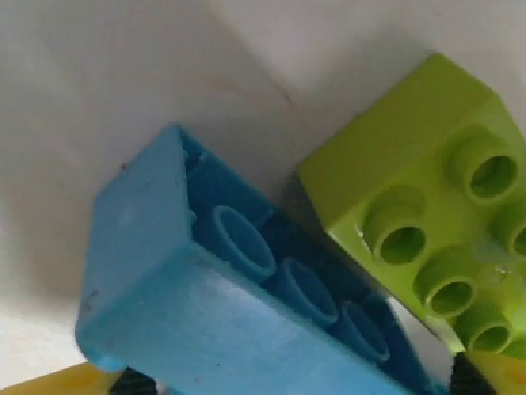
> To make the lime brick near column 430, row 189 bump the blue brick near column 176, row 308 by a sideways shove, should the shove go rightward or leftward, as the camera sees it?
leftward
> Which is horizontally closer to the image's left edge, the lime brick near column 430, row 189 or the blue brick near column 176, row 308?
the blue brick
